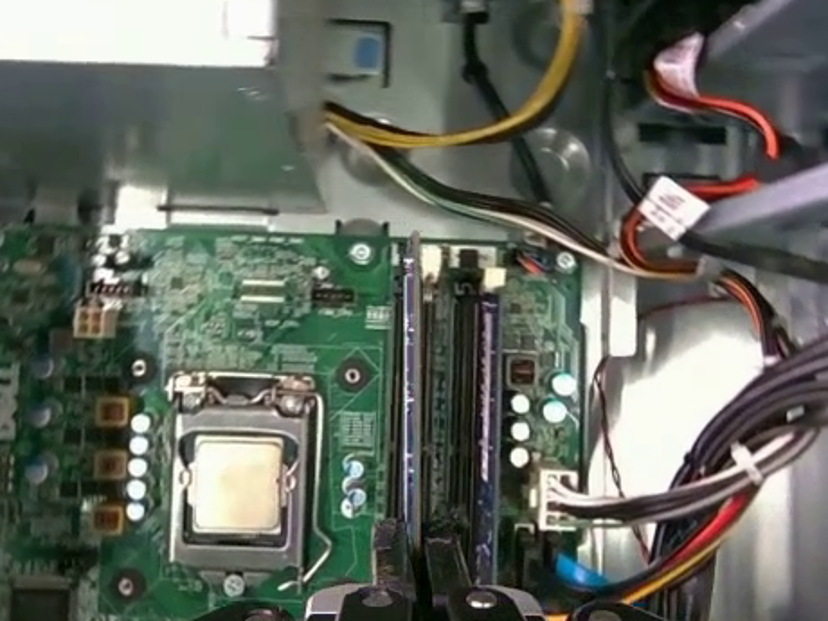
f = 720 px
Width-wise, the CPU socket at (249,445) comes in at five centimetres.
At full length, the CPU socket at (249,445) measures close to seven centimetres.
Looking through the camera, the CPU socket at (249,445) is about twenty-four centimetres away.
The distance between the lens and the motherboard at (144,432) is twenty-five centimetres.
